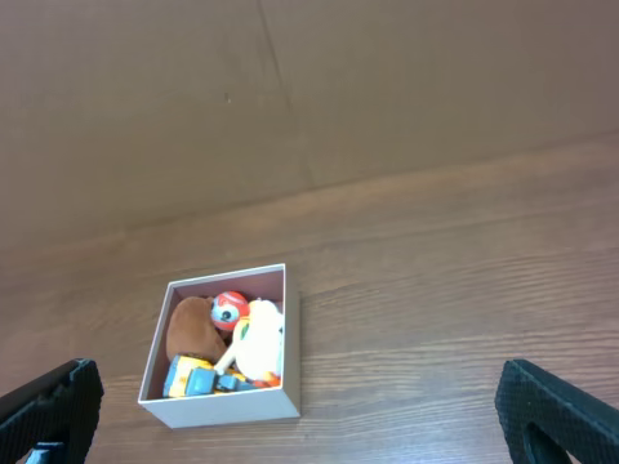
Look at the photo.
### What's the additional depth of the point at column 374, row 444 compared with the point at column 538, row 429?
About 42.9 centimetres.

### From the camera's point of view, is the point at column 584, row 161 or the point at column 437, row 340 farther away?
The point at column 584, row 161.

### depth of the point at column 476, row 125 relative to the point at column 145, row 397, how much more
About 23.6 centimetres.

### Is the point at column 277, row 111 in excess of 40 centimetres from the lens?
Yes.

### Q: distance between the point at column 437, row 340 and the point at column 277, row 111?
About 45.9 centimetres.

